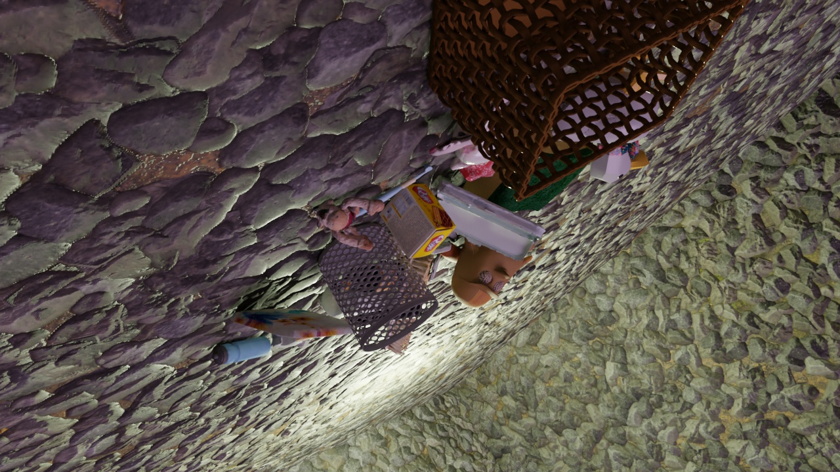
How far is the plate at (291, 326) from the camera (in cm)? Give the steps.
Edge pixels: (233, 316), (351, 331)
True span: about 21.5 cm
Span in pixels = sqrt((351 - 233)^2 + (331 - 316)^2) = 119 px
Focal length: about 600 px
Distance from the camera = focal length * true span / span in pixels = 600 * 21.5 / 119 = 108.4 cm
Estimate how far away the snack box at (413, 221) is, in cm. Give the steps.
Edge pixels: (394, 195), (433, 253)
True span: about 12.3 cm
Span in pixels = sqrt((433 - 394)^2 + (253 - 195)^2) = 70 px
Distance from the camera = focal length * true span / span in pixels = 600 * 12.3 / 70 = 105.4 cm
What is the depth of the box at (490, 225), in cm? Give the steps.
Edge pixels: (436, 190), (537, 241)
True span: about 21.2 cm
Span in pixels = sqrt((537 - 436)^2 + (241 - 190)^2) = 113 px
Distance from the camera = focal length * true span / span in pixels = 600 * 21.2 / 113 = 112.6 cm
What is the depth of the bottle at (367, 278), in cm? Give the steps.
Edge pixels: (329, 286), (395, 285)
True span: about 13.4 cm
Span in pixels = sqrt((395 - 329)^2 + (286 - 285)^2) = 66 px
Distance from the camera = focal length * true span / span in pixels = 600 * 13.4 / 66 = 121.8 cm
